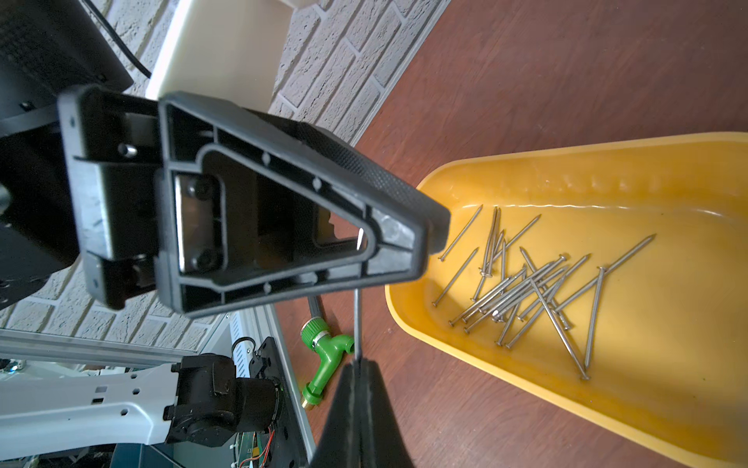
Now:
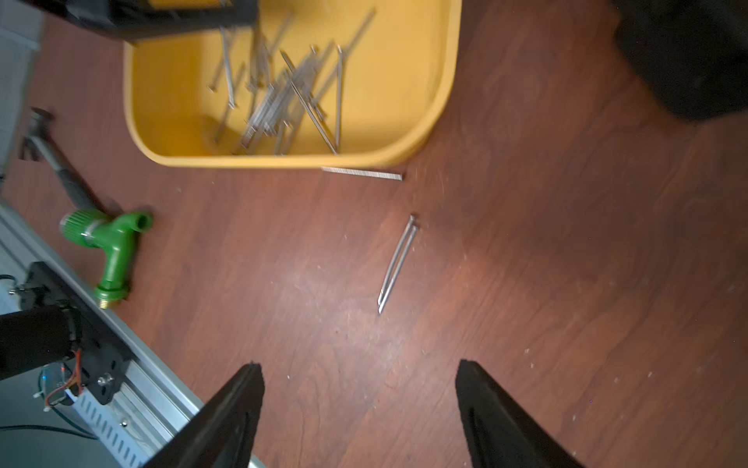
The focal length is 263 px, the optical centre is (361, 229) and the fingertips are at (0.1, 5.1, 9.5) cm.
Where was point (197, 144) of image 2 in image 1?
[422, 307]
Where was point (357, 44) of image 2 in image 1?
[623, 265]
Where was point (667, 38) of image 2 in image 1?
out of view
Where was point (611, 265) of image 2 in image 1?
out of view
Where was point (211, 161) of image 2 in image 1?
[444, 347]
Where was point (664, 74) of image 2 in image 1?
out of view
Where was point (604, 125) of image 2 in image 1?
out of view
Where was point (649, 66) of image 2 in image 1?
out of view
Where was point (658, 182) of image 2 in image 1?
out of view
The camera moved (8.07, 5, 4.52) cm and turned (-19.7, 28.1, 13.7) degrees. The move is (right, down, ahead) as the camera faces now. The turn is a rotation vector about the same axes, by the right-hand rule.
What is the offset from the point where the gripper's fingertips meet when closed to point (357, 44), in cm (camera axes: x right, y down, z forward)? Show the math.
In image 1: (623, 265)
Lens distortion: small, but non-square pixels can throw off triangulation
Estimated depth ~ 21.6 cm
Right of the camera ~ -0.3 cm
Down from the camera ~ -14.2 cm
From the fingertips = (right, down, depth) - fingertips = (-0.3, -14.2, 21.6) - (0.1, 5.1, 9.5) = (-0.4, -19.3, 12.1) cm
Between the fingers? no
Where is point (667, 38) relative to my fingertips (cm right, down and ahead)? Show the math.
In image 1: out of view, so can't triangulate
Estimated depth ~ 12.7 cm
Right of the camera ~ 14.9 cm
Down from the camera ~ -8.6 cm
From the fingertips = (right, down, depth) - fingertips = (14.9, -8.6, 12.7) - (0.1, 5.1, 9.5) = (14.8, -13.7, 3.2) cm
Between the fingers? no
